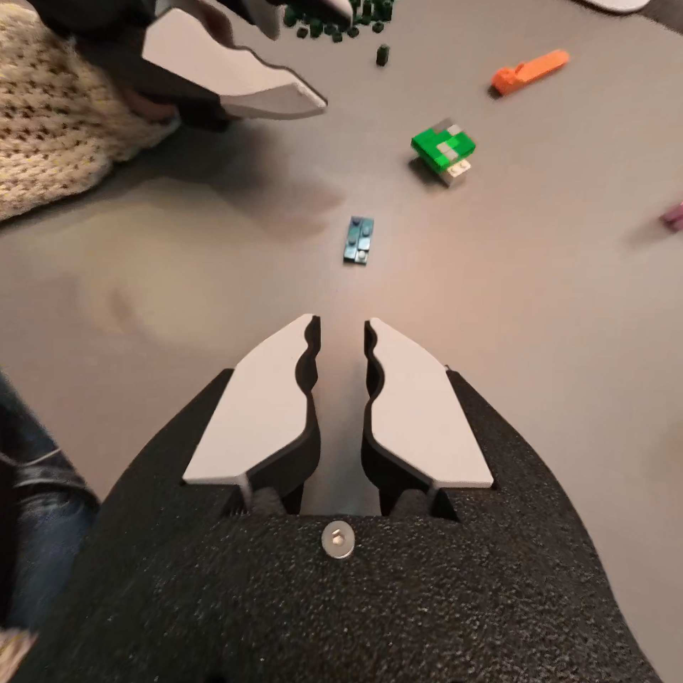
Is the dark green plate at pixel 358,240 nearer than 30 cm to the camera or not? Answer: Yes.
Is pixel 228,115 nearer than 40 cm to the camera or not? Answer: Yes.
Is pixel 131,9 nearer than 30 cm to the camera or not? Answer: Yes.
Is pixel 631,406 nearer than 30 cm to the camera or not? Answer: Yes.
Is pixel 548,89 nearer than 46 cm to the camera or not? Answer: Yes.
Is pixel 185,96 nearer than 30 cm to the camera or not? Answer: Yes.
